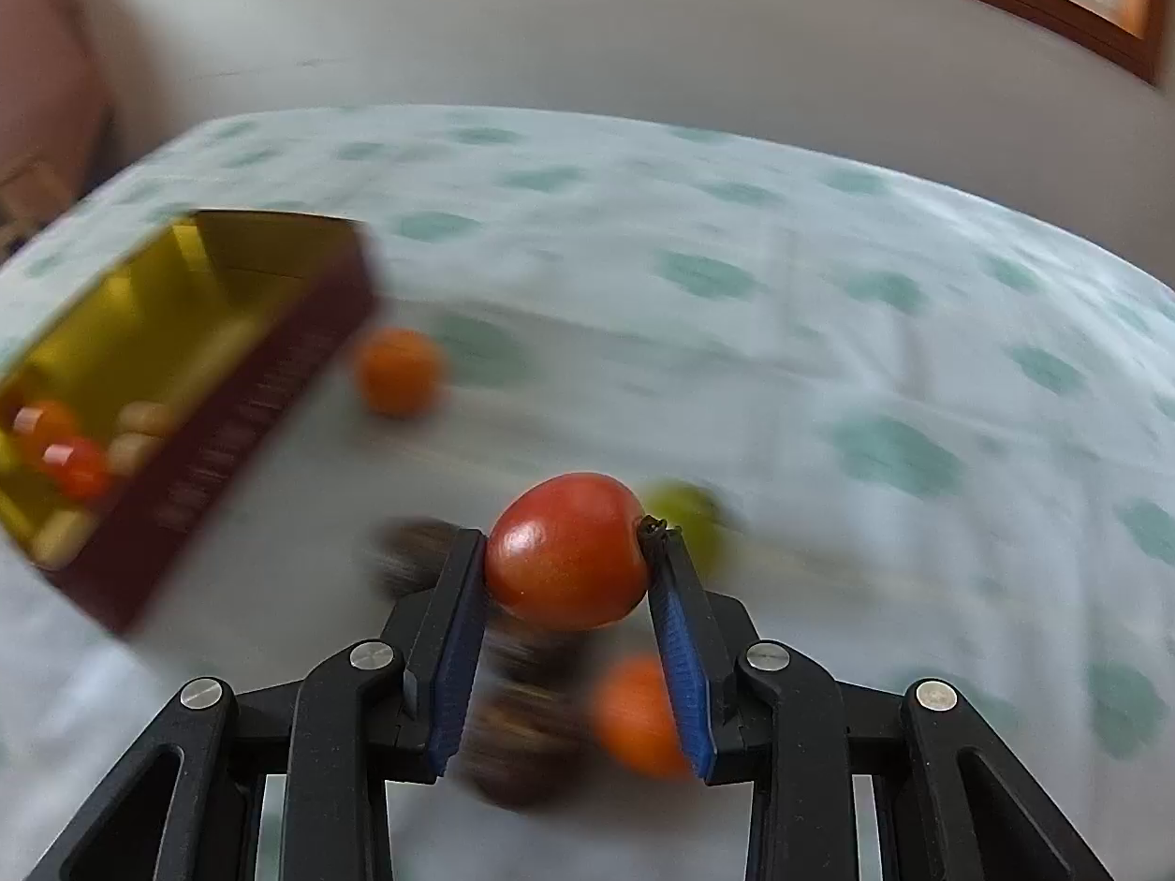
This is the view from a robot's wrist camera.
Robot gripper fingers open to 0.7 inches: is the glossy red tomato at pixel x=565, y=563 too wide to fit between them?
yep
Relative to where the glossy red tomato at pixel x=565, y=563 is, is the green fruit at pixel x=681, y=504 closer to the lens or farther from it?
farther
Given the location of the glossy red tomato at pixel x=565, y=563, what camera-frame translation (left/right, up/down, forward/back) would bring the orange at pixel x=634, y=727 to it?
0.7 inches to the left / 2.3 inches up / 1.3 inches back
which way does the green fruit at pixel x=681, y=504 move in the image to get to the orange at pixel x=634, y=727, up or down?
down
